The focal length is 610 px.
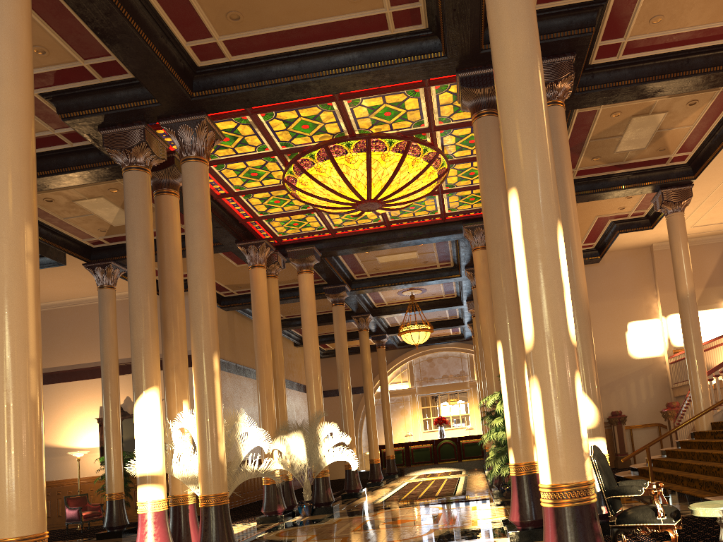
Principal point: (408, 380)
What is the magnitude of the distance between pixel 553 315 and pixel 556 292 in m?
0.15

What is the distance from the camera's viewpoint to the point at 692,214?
1563 cm

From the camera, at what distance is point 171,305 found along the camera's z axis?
29.2ft

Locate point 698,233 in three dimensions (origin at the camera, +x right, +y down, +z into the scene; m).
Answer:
(8.05, -4.13, 17.24)

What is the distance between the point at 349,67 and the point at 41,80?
3788 mm

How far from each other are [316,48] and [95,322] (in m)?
12.5

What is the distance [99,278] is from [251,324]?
25.1 ft

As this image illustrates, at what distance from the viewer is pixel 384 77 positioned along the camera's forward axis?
7.73m

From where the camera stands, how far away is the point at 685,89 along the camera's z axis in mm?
8774

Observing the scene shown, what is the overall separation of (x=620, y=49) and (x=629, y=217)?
725cm

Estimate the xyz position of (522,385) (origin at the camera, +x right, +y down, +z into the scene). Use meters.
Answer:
(1.38, 0.07, 7.47)

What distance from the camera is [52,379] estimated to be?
17.1 metres

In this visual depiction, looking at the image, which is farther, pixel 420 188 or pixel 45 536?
pixel 420 188

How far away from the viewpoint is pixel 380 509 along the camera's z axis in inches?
501

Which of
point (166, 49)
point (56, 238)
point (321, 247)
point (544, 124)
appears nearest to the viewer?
point (544, 124)

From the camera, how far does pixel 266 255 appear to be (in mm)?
13162

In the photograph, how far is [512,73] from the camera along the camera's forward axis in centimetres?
428

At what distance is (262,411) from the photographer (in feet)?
41.6

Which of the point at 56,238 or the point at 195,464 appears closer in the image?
the point at 195,464

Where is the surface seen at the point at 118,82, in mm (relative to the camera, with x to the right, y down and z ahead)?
(-3716, -3747, 7711)

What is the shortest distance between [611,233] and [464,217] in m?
4.41

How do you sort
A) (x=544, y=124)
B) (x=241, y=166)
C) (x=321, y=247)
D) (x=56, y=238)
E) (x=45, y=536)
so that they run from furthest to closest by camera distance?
(x=321, y=247)
(x=56, y=238)
(x=241, y=166)
(x=45, y=536)
(x=544, y=124)

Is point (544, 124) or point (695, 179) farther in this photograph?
point (695, 179)
